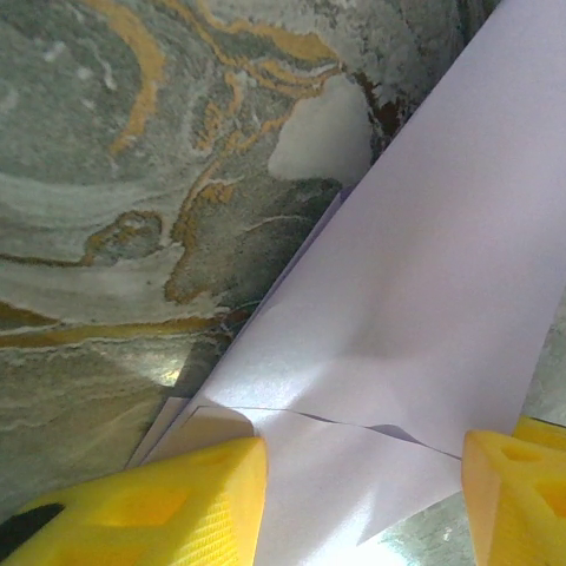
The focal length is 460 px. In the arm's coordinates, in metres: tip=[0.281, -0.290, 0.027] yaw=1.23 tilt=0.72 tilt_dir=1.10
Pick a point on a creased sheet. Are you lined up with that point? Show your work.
Creased sheet: pixel (465, 260)
Spot straight below the gripper: (331, 431)
Gap right in the image ≈ 0.036 m
Gap up in the image ≈ 0.031 m
Image right, in the arm's axes = (cos(yaw), sin(yaw)) = (cos(1.23), sin(1.23)) = (0.334, 0.942)
Image up, in the arm's axes = (-sin(yaw), cos(yaw)) = (-0.942, 0.334)
Move = gap right · image right + gap up · image up = 0.036 · (0.334, 0.942) + 0.031 · (-0.942, 0.334) = (-0.017, 0.044) m
Goal = tip + move = (0.281, -0.290) + (-0.017, 0.044) = (0.264, -0.246) m
Length of the move = √((-0.017)² + 0.044²) = 0.047 m
Lined up (within 0.02 m)? 0.047 ≥ 0.02, so no
